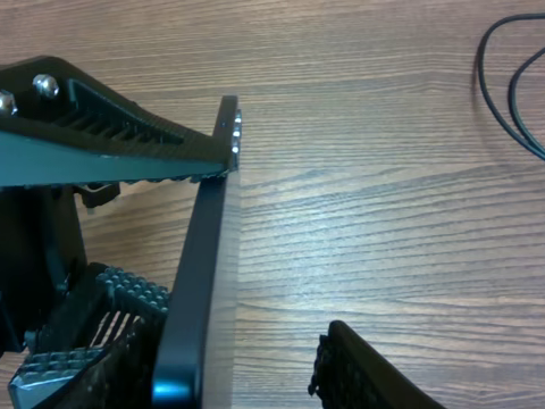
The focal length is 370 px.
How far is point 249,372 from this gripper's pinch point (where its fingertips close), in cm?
23.8

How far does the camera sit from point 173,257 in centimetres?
33.1

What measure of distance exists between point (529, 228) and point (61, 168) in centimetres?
37.8

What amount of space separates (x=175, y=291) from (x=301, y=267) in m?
0.266

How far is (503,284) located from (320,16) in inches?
12.47

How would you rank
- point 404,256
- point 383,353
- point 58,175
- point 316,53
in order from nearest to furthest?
point 58,175 < point 383,353 < point 404,256 < point 316,53

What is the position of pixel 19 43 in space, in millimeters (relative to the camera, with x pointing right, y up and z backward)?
(-284, 181, -391)

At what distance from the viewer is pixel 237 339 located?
314 millimetres

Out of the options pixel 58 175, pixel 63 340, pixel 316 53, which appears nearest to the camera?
pixel 58 175

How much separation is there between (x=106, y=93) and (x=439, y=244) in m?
0.306

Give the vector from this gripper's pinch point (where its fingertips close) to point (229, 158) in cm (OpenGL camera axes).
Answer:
(-0.6, 4.8, -1.3)

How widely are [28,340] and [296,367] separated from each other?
8.78 inches

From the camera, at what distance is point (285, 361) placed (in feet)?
1.016

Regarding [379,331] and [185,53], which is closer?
[379,331]

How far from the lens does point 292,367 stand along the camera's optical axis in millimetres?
309

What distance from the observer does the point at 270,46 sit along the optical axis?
1.281 ft

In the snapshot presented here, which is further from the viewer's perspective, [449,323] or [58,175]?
[449,323]

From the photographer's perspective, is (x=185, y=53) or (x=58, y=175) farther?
(x=185, y=53)

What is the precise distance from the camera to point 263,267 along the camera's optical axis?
0.330 metres

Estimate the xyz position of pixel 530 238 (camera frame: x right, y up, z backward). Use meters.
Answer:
(0.227, -0.029, -0.338)

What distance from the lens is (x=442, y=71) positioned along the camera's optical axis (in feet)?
1.253

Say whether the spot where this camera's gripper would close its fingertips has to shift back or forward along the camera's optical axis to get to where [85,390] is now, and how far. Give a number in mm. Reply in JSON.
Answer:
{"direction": "back", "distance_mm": 38}

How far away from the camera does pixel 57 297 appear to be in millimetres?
156

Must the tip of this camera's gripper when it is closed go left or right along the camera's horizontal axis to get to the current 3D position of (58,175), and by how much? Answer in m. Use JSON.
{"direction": "left", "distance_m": 0.048}

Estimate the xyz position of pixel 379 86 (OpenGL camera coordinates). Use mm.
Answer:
(107, 118, -377)

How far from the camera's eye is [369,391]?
6.5 cm

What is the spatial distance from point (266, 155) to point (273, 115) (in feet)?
0.142
